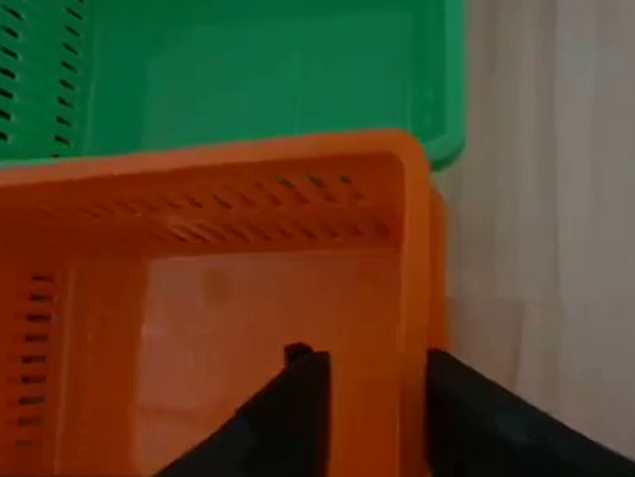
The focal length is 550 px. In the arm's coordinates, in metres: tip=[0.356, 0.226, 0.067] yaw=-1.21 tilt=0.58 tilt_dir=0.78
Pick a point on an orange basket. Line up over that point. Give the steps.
Orange basket: pixel (102, 286)
Spot straight below the gripper: (423, 379)
Offset right in the image ≈ -0.109 m
Offset up in the image ≈ 0.033 m
Image right, in the arm's axes = (cos(yaw), sin(yaw)) = (cos(-1.21), sin(-1.21)) = (0.353, -0.936)
Image up, in the arm's axes = (-sin(yaw), cos(yaw)) = (0.936, 0.353)
Move = offset right · image right + offset up · image up = -0.109 · (0.353, -0.936) + 0.033 · (0.936, 0.353) = (-0.008, 0.114) m
Goal = tip + move = (0.356, 0.226) + (-0.008, 0.114) = (0.348, 0.340) m
Length of the move = √((-0.008)² + 0.114²) = 0.114 m
Lined up to begin with (within 0.02 m)? 0.114 ≥ 0.02, so no
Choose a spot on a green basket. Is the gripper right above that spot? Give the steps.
Green basket: pixel (90, 63)
Spot straight below the gripper: (423, 379)
Offset right in the image ≈ -0.122 m
Offset up in the image ≈ 0.120 m
Image right, in the arm's axes = (cos(yaw), sin(yaw)) = (cos(-1.21), sin(-1.21)) = (0.353, -0.936)
Image up, in the arm's axes = (-sin(yaw), cos(yaw)) = (0.936, 0.353)
Move = offset right · image right + offset up · image up = -0.122 · (0.353, -0.936) + 0.120 · (0.936, 0.353) = (0.069, 0.157) m
Goal = tip + move = (0.356, 0.226) + (0.069, 0.157) = (0.425, 0.383) m
Length of the move = √(0.069² + 0.157²) = 0.171 m
Lined up (within 0.02 m)? 0.171 ≥ 0.02, so no
